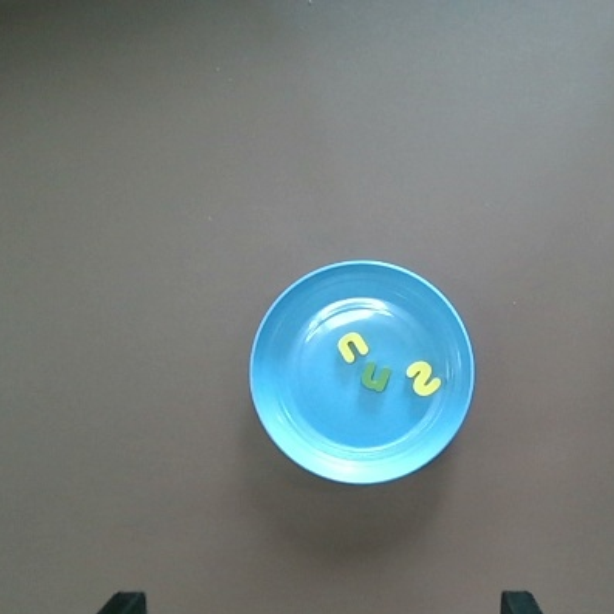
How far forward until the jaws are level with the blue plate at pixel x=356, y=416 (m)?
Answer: Approximately 0.387 m.
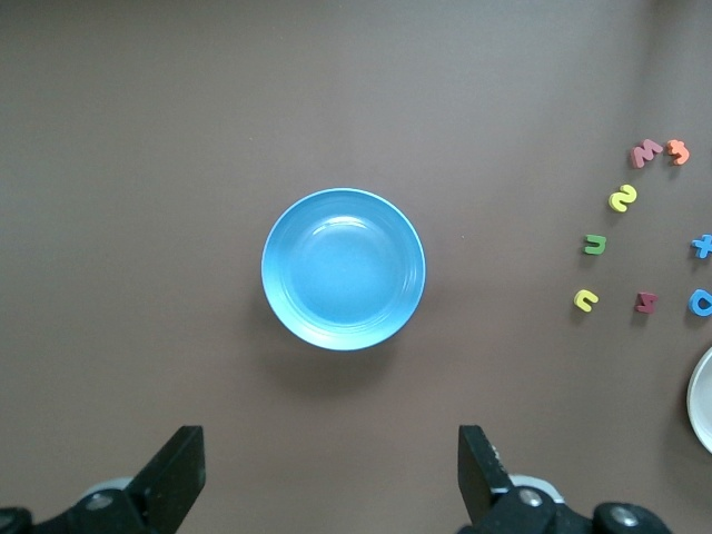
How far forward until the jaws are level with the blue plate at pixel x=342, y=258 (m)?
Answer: Approximately 0.378 m.
